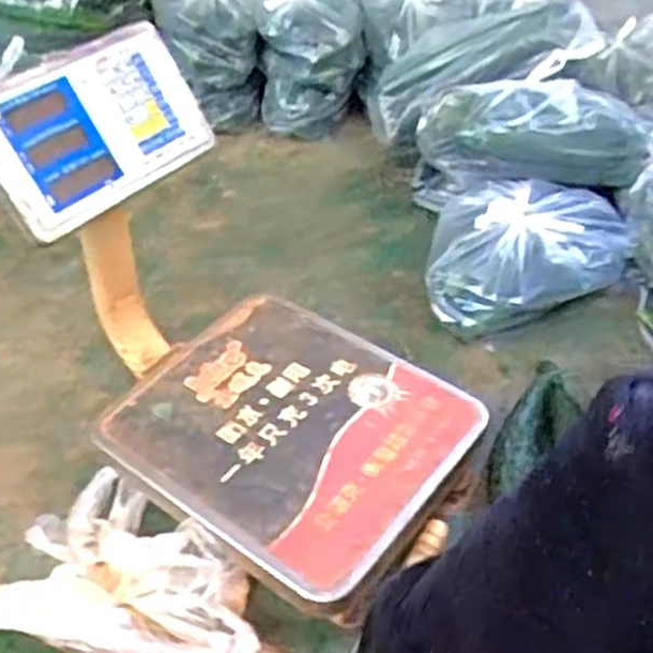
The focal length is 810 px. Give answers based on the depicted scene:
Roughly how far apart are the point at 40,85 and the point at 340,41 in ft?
2.12

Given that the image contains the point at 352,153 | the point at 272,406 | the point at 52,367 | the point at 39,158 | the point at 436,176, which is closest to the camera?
the point at 39,158

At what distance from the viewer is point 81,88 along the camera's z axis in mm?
773

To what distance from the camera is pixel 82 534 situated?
832mm

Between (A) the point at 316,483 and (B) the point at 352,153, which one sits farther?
(B) the point at 352,153

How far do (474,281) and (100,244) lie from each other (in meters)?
0.46

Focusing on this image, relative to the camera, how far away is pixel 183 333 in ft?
3.57

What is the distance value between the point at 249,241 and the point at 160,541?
1.810 ft

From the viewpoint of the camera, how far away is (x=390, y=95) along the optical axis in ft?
4.08

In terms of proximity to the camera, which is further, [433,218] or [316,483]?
[433,218]

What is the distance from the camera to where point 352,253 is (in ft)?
4.05

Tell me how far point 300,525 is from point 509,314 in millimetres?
419

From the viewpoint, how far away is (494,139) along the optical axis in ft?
3.60

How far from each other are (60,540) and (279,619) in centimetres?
23.5

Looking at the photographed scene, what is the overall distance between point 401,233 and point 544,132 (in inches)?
10.68

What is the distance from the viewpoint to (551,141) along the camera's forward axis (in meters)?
1.13

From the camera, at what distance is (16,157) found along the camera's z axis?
72.7cm

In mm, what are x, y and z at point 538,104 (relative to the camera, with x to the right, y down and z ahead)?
(294, -307, 1132)

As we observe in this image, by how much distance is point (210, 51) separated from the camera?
1281 mm

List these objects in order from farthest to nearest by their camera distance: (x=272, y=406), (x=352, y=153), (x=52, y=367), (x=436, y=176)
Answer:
1. (x=352, y=153)
2. (x=436, y=176)
3. (x=52, y=367)
4. (x=272, y=406)

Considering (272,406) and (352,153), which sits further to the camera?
(352,153)

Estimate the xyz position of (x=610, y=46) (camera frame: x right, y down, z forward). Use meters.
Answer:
(0.504, -0.496, 1.454)

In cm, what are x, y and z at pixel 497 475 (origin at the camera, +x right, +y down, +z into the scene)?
(19.0, 16.6, 90.8)
